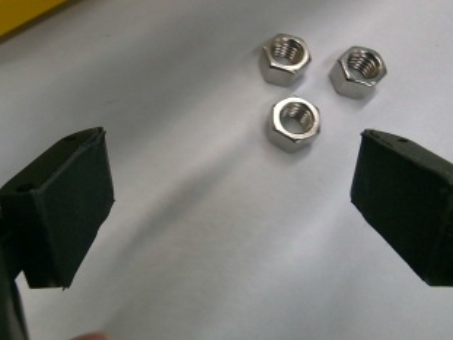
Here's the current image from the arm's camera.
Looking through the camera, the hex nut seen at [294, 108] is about 14 centimetres away.
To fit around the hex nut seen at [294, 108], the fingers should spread 2 centimetres.
